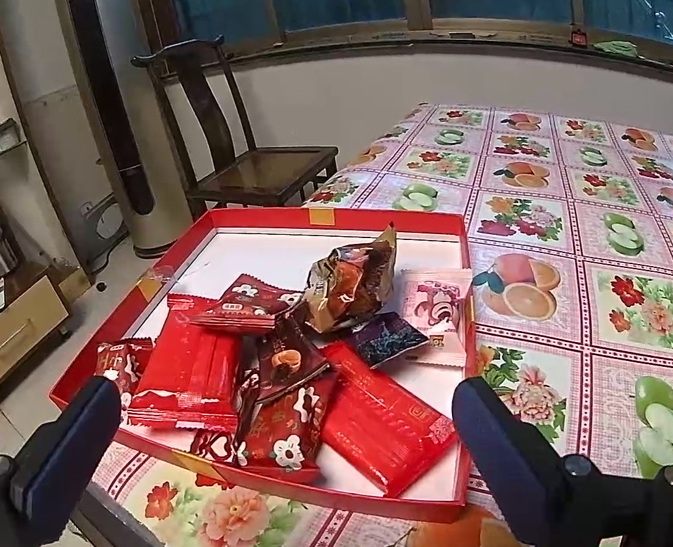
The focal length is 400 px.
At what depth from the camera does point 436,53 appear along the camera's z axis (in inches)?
50.00

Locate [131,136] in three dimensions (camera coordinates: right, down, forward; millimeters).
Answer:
(-926, -630, 1584)

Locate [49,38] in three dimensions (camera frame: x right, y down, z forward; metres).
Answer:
(-1.367, -1.166, 1.326)

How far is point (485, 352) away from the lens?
0.27 metres

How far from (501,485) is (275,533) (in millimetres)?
141

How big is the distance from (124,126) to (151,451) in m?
1.76

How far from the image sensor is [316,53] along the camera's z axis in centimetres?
145.3

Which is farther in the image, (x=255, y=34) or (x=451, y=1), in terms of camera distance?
(x=255, y=34)

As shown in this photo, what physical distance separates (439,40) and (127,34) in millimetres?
1377

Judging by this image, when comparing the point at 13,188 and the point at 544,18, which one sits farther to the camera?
the point at 13,188

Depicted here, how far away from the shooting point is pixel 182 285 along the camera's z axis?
1.143 ft

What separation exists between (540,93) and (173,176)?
66.99 inches

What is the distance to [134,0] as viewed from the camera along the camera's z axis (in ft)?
4.73

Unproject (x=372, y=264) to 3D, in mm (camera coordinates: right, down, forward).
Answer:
(23, -6, 250)

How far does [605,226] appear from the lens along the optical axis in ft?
1.21

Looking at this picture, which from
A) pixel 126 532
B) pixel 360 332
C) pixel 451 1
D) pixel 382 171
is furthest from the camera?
pixel 451 1

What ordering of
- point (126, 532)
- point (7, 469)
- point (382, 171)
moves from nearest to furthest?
point (7, 469) < point (126, 532) < point (382, 171)

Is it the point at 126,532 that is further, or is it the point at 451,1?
the point at 451,1

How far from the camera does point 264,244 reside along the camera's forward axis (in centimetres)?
39.0

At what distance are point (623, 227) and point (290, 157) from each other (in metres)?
1.27

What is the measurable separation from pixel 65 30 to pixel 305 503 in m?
2.00

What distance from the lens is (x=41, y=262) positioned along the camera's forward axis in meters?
1.59

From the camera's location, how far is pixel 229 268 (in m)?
0.36
